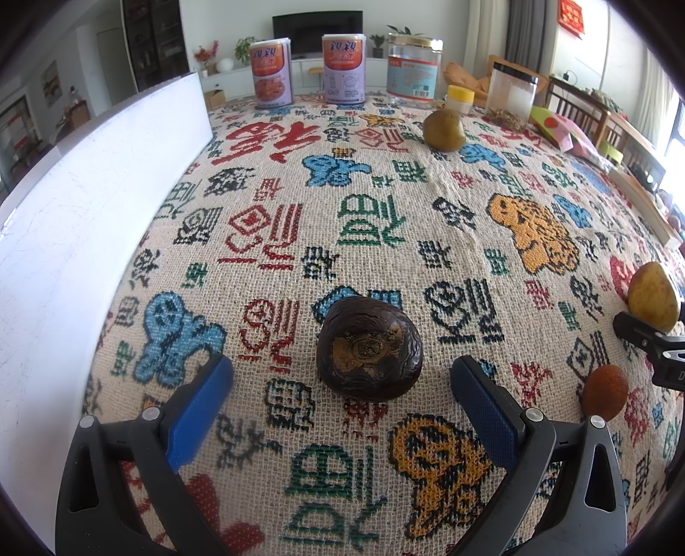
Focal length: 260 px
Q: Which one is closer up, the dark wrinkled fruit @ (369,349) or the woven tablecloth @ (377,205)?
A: the dark wrinkled fruit
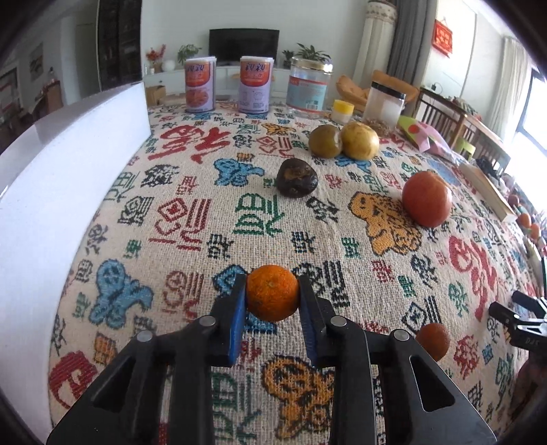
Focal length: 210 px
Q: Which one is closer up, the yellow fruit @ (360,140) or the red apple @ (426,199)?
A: the red apple
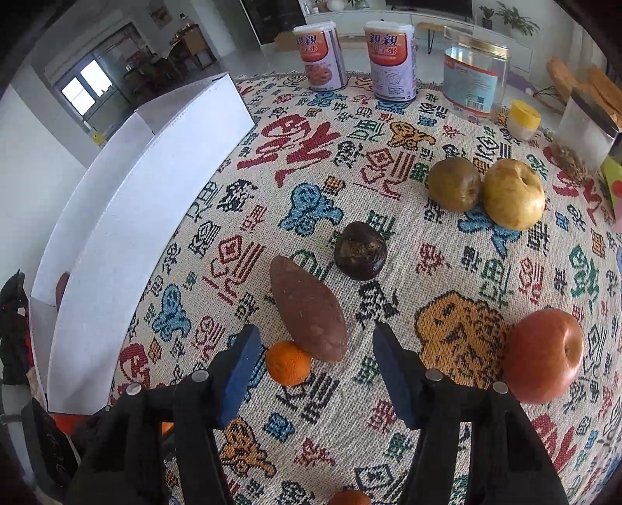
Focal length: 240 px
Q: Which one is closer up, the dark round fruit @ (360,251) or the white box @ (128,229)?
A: the dark round fruit
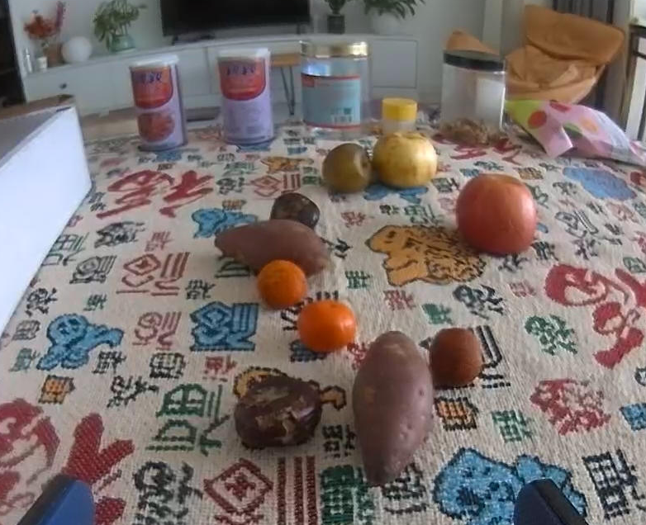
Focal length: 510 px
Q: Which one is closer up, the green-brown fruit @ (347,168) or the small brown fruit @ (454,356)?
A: the small brown fruit
